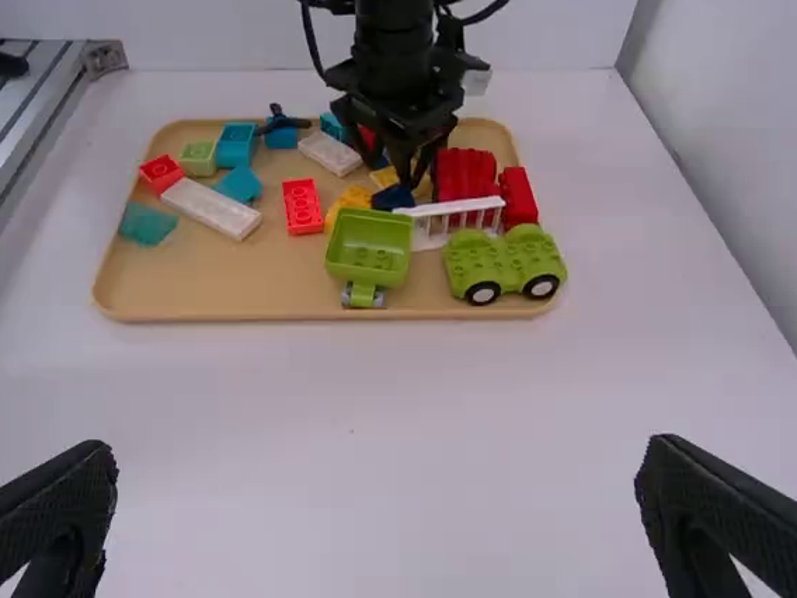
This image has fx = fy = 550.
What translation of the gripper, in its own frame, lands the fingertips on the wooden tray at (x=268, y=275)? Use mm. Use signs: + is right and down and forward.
[-94, 137, 345]
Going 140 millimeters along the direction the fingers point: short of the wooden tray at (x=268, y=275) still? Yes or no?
yes
